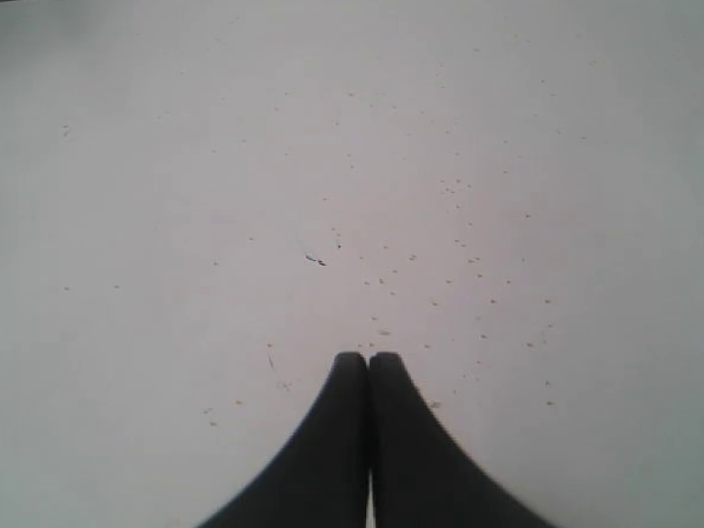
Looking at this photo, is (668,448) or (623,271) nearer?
(668,448)

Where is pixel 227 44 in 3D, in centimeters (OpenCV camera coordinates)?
(-11.5, -20.5, 53.5)

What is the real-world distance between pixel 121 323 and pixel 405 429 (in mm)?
256

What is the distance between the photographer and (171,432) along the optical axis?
0.26 meters

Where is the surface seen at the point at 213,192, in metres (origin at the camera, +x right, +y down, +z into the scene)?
(-0.091, -0.047, 0.381)

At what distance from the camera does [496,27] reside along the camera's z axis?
512mm

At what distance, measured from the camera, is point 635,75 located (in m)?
0.44

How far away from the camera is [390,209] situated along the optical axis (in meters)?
0.35

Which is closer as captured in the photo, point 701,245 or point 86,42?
point 701,245

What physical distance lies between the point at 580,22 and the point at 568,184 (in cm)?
22.9

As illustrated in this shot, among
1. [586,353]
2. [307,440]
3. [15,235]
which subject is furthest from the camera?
[15,235]

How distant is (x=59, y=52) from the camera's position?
1.803 feet

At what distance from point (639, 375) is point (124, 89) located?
1.443 ft

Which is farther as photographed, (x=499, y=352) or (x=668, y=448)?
(x=499, y=352)

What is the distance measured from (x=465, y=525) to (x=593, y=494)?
0.19 meters

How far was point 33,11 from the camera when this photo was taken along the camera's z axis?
2.063 ft

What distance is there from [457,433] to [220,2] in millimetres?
527

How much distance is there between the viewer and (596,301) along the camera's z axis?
0.954 feet

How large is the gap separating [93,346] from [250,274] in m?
0.09

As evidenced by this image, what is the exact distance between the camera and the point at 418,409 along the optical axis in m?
0.09

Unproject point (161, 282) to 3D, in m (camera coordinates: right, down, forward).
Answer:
(-0.106, 0.010, 0.326)

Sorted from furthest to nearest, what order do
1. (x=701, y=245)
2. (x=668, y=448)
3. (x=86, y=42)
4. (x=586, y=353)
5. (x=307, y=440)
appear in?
1. (x=86, y=42)
2. (x=701, y=245)
3. (x=586, y=353)
4. (x=668, y=448)
5. (x=307, y=440)

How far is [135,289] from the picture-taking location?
325 millimetres
